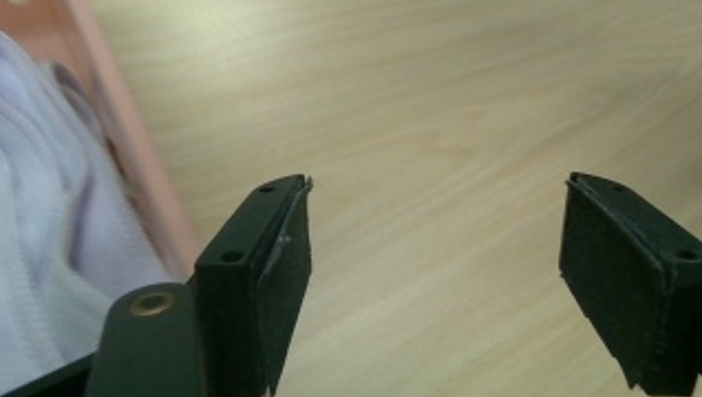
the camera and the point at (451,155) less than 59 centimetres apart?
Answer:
Yep.
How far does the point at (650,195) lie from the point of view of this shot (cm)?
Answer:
27 centimetres.
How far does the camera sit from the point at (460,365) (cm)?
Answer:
20 centimetres.
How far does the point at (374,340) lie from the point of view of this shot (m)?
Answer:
0.20 metres.
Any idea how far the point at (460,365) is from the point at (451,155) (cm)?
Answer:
12 centimetres.
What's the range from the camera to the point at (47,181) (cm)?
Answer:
20 centimetres.
